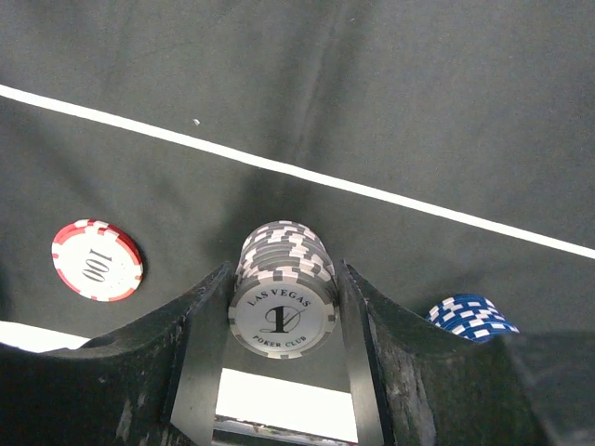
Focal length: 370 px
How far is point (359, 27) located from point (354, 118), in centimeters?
3.3 centimeters
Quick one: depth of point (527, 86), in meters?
0.141 meters
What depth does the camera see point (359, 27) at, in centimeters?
13.2 centimeters
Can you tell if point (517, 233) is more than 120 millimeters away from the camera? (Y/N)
Y
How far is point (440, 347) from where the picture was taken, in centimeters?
6.6 centimeters
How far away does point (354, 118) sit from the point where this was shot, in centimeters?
14.6 centimeters
